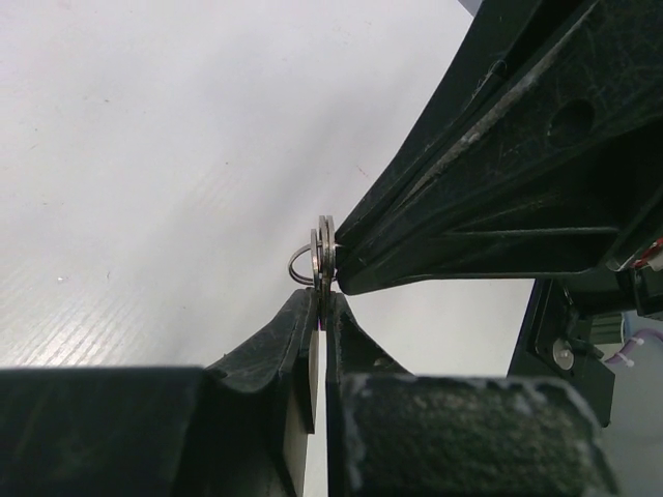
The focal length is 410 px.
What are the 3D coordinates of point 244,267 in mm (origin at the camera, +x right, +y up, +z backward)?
(-61, -10, -274)

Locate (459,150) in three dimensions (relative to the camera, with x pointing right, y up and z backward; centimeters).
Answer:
(3.0, 2.5, -9.8)

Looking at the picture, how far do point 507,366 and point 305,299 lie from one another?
297 mm

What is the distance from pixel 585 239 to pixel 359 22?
1.159 ft

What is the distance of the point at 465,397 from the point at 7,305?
0.834ft

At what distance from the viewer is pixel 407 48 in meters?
0.414

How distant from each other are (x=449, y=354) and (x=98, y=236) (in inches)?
10.63

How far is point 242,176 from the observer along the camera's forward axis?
0.954 ft

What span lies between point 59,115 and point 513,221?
26.6 cm

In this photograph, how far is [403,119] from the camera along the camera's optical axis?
15.06 inches

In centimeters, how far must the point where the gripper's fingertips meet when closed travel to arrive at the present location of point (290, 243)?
14.9

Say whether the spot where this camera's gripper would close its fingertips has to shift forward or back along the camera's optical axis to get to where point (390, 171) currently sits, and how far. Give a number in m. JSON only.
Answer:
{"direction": "back", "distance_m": 0.035}

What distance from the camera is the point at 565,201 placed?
0.109m

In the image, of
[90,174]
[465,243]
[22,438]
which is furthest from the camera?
[90,174]

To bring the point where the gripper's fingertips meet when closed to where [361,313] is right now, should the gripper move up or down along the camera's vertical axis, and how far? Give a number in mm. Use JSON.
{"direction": "down", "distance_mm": 30}

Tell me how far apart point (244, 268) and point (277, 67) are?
0.564ft

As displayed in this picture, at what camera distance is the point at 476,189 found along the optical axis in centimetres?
9.4

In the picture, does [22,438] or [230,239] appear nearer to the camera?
[22,438]

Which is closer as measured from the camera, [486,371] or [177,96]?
[177,96]

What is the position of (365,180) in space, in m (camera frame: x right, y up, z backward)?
(0.025, 0.060, -0.342)

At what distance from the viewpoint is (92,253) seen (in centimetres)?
23.4

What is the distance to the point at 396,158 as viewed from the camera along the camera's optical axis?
114 millimetres

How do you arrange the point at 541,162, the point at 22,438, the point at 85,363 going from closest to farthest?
the point at 22,438
the point at 541,162
the point at 85,363

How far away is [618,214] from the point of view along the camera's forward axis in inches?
4.05

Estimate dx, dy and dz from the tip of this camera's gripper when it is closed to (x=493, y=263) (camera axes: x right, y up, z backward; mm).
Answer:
(54, 13, 23)

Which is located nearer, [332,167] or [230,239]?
[230,239]

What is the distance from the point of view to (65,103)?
0.248m
